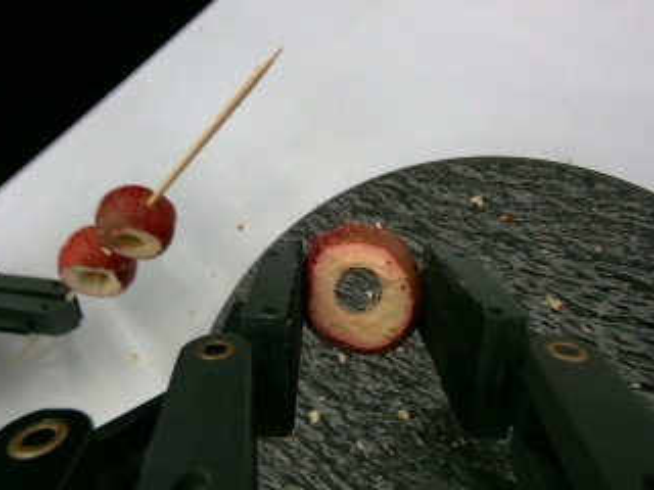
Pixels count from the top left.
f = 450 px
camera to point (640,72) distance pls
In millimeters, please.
Roughly 211 millimetres.
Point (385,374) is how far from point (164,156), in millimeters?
About 245 millimetres apart.
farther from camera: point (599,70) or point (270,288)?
The more distant is point (599,70).
